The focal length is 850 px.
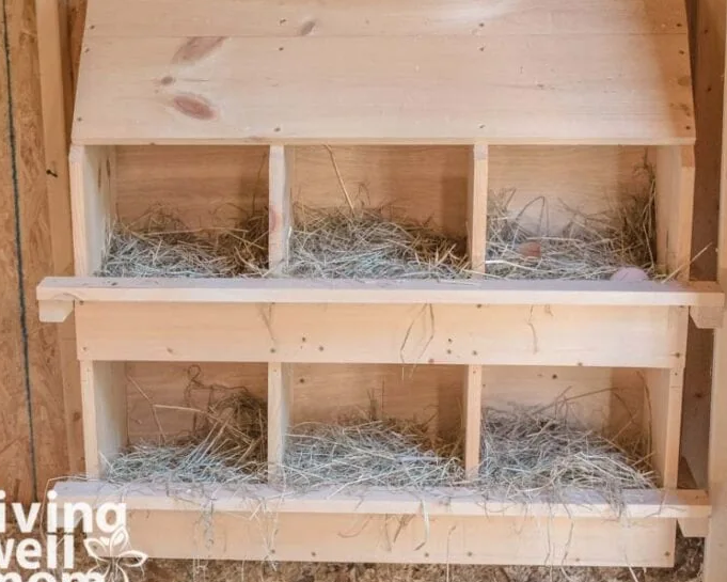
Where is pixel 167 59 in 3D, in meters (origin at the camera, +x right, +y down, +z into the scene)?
(-0.50, -0.59, 2.17)

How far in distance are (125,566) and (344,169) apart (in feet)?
4.43

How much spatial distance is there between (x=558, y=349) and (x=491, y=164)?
591 millimetres

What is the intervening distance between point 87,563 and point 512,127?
1.76 metres

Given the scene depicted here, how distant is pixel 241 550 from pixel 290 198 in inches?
38.6

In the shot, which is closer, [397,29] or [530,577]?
[397,29]

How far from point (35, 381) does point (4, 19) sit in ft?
3.58

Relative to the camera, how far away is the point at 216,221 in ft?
8.09

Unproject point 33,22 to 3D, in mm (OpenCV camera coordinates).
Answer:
(-957, -778, 2468)

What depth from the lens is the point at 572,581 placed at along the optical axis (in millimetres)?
2506

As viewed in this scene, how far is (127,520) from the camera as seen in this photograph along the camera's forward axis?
92.3 inches

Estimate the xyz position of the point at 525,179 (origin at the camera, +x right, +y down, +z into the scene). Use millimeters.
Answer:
(463, -317, 2396)

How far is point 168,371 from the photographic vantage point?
8.34ft

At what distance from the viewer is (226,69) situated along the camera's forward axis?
2154mm

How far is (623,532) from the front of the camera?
228cm

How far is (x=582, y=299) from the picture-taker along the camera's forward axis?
202 centimetres

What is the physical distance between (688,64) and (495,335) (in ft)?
2.73

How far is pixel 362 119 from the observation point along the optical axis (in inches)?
82.7

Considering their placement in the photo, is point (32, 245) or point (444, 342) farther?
point (32, 245)

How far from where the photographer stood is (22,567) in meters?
2.51
